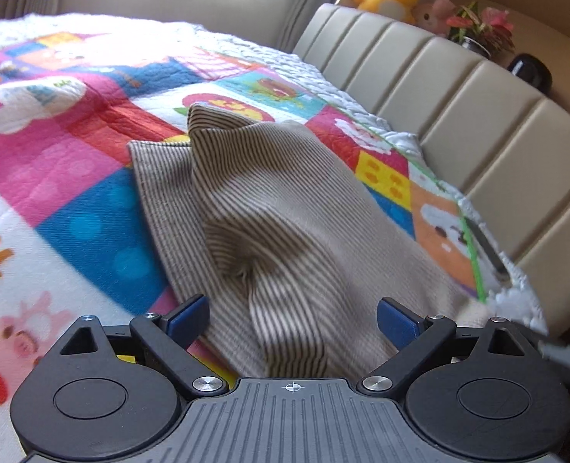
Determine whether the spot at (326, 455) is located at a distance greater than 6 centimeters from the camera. no
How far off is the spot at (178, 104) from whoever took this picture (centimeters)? I'd estimate 32.2 centimeters.
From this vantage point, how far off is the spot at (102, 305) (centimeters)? Somewhere near 12.7 centimeters.
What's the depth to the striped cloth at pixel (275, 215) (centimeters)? Maybe 17.5 centimeters.
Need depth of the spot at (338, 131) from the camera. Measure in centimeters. It's 45.3 centimeters away.
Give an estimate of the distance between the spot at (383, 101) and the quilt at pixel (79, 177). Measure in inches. Estimated: 30.8 inches.
